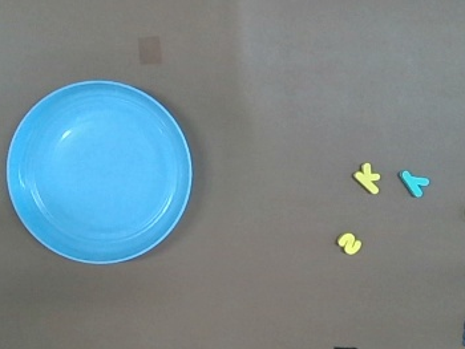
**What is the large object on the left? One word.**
Plate

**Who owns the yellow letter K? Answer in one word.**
Unknown

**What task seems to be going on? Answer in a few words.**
Possibly sorting or moving toy letters

**Tell me if the blue plate at [100, 173] would slide into a 0.1 meters opening without touching the sides.**
No

